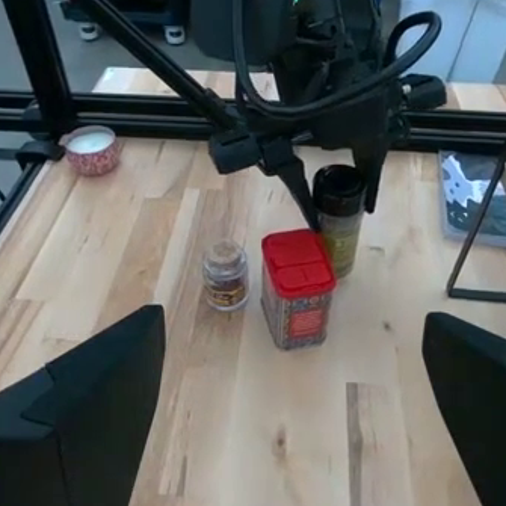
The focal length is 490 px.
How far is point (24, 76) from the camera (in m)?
2.279
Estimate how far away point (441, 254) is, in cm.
49.8
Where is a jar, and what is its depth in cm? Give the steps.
Pixel: (224, 259)
Edges: (225, 240), (225, 310)
Size in the image = 310 - 240 = 70 px
True size: about 6.5 cm
Depth = focal length * true size / size in the image = 490 * 6.5 / 70 = 45.5 cm
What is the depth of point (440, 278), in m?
0.478
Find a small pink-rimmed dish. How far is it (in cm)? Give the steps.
Pixel: (92, 145)
Edges: (70, 161), (117, 138)
Size in the image = sqrt((117 - 70)^2 + (161 - 138)^2) = 52 px
True size: about 6.2 cm
Depth = focal length * true size / size in the image = 490 * 6.2 / 52 = 58.4 cm
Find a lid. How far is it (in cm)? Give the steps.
Pixel: (295, 253)
Edges: (267, 268), (327, 260)
Size in the image = sqrt((327 - 267)^2 + (268 - 260)^2) = 61 px
True size: about 4.7 cm
Depth = focal length * true size / size in the image = 490 * 4.7 / 61 = 37.8 cm
